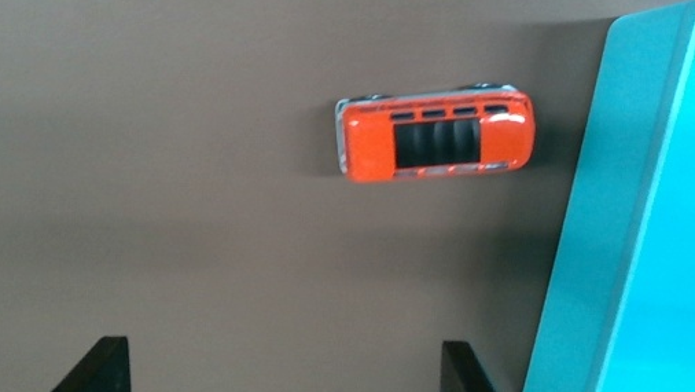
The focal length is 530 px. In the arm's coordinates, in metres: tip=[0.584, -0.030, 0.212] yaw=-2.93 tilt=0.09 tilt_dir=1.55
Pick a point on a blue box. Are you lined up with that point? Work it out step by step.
Blue box: pixel (648, 341)
Where the gripper would land: (312, 184)
Gap right in the image ≈ 0.250 m
Gap up in the image ≈ -0.125 m
Image right, in the arm's axes = (cos(yaw), sin(yaw)) = (cos(-2.93), sin(-2.93)) = (-0.978, -0.210)
Image up, in the arm's axes = (-sin(yaw), cos(yaw)) = (0.210, -0.978)
Move = gap right × image right + gap up × image up = 0.250 × (-0.978, -0.210) + (-0.125) × (0.210, -0.978) = (-0.271, 0.070) m
Target = tip + move = (0.584, -0.030) + (-0.271, 0.070) = (0.313, 0.040) m
Length of the move = √((-0.271)² + 0.070²) = 0.280 m
Lined up (within 0.02 m)? 0.280 ≥ 0.02, so no
